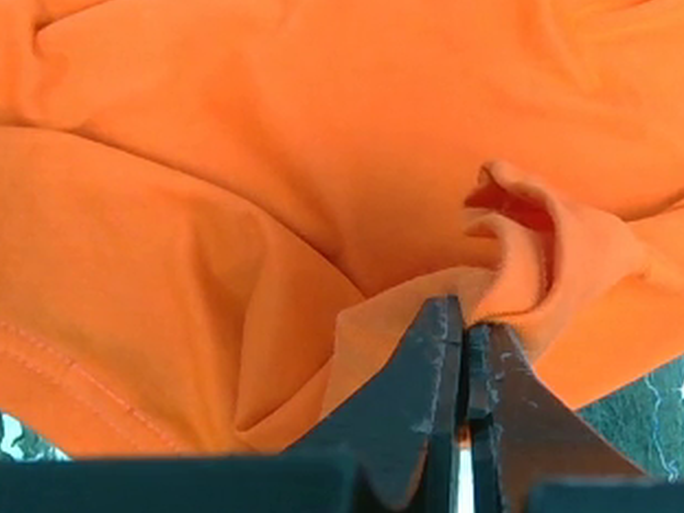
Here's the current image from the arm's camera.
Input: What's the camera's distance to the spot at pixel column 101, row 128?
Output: about 332 mm
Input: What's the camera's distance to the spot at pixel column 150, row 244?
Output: about 328 mm
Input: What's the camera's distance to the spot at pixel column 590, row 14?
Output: about 365 mm
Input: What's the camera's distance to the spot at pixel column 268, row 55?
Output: about 340 mm
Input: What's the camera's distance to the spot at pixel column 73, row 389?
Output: about 323 mm
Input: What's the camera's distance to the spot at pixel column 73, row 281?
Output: about 324 mm
